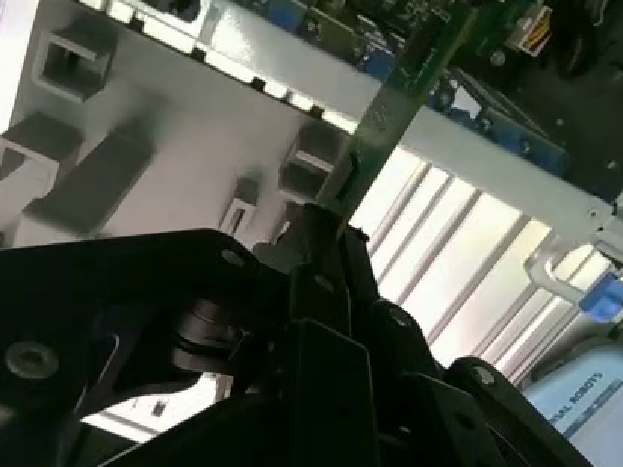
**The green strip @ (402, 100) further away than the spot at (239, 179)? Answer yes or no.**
No

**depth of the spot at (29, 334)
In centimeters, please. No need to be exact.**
8 cm

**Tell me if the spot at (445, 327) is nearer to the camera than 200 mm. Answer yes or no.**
No

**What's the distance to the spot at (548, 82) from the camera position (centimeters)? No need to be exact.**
32 cm

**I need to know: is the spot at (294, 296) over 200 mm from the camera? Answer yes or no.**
No

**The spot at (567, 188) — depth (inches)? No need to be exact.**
9 in

